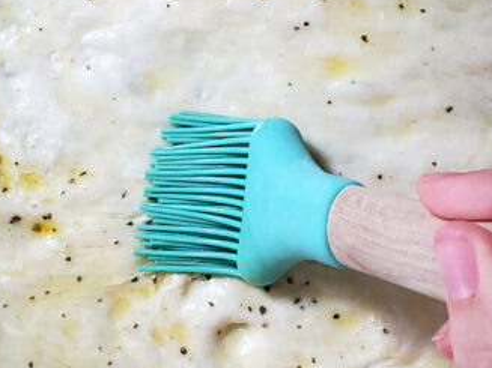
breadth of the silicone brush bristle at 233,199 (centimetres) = 4
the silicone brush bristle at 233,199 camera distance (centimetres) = 47
